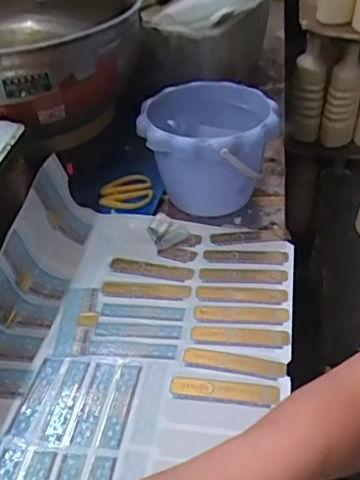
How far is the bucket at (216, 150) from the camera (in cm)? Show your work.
Endpoints: (135, 124), (279, 124)
Real size ≈ 17.0 cm
Size in the image = 279 - 135 = 144 px
Focal length ≈ 530 px
Depth = focal length × real size / size in the image = 530 × 17.0 / 144 = 62.6 cm
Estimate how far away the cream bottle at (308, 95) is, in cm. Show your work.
Endpoints: (315, 36), (302, 142)
Real size ≈ 25.8 cm
Size in the image = √((315 - 302)² + (142 - 36)²) = 107 px
Depth = focal length × real size / size in the image = 530 × 25.8 / 107 = 127.8 cm
